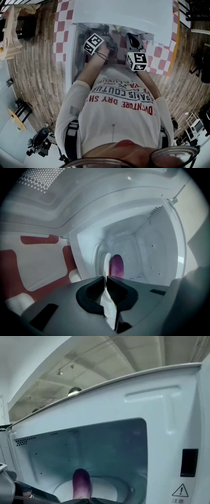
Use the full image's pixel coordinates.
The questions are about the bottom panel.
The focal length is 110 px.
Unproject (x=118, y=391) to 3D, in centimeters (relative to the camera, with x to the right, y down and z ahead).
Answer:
(1.1, -2.3, 8.8)

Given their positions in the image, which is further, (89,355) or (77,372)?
(77,372)

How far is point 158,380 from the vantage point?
75 millimetres

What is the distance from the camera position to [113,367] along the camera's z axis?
15.192 feet

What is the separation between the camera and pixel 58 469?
31.2cm

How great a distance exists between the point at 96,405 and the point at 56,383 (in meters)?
5.017

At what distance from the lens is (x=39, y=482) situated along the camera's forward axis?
23.5cm

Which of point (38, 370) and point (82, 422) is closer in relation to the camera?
point (82, 422)

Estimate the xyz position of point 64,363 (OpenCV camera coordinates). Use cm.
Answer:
(-127.8, -192.8, 333.5)

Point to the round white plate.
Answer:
(115, 490)

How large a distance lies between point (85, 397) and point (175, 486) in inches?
4.31

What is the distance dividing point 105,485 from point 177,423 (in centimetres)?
26.1

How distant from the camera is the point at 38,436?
262 mm

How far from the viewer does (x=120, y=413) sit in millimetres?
88

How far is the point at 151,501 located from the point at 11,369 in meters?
3.717

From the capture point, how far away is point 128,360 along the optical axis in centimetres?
431.2

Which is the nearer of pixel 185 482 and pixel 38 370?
pixel 185 482

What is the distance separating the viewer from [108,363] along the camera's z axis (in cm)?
430.0
